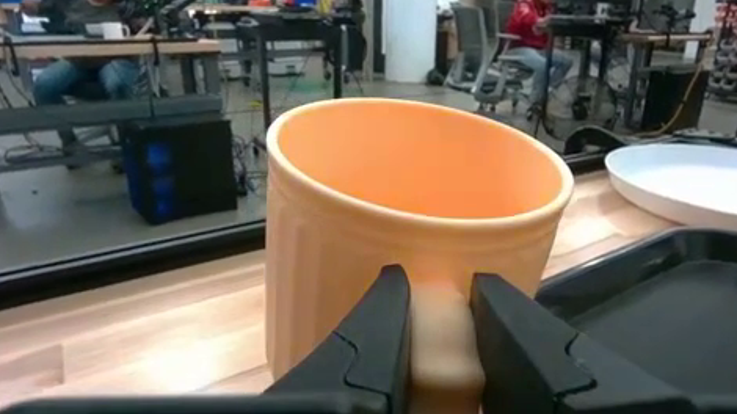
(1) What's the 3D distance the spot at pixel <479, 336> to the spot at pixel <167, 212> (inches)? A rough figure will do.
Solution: 110 inches
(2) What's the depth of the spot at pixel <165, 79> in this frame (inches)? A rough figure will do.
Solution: 120 inches
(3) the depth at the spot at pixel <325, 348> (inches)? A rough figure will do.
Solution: 3 inches
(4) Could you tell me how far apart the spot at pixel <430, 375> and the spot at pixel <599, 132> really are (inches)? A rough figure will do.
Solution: 27 inches
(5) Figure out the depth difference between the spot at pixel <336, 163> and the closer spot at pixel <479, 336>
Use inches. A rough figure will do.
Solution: 3 inches
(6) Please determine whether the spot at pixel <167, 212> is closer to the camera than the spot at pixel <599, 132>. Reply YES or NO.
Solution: NO
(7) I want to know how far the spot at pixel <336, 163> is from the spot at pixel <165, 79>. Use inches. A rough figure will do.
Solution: 126 inches
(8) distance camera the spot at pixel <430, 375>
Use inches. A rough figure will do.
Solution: 3 inches
